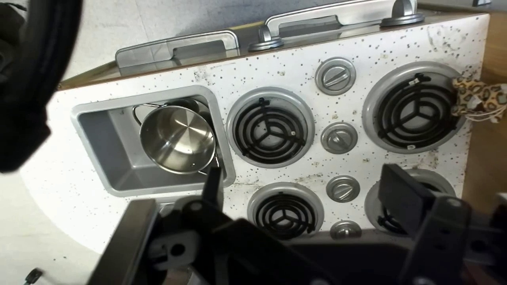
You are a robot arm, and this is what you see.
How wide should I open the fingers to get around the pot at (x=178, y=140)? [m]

Around 0.129 m.

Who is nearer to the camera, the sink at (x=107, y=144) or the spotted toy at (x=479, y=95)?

The spotted toy.

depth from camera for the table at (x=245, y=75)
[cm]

Around 39.7 cm.

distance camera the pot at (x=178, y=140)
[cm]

Around 49.8 cm.

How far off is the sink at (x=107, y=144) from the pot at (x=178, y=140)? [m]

Around 0.138 m.

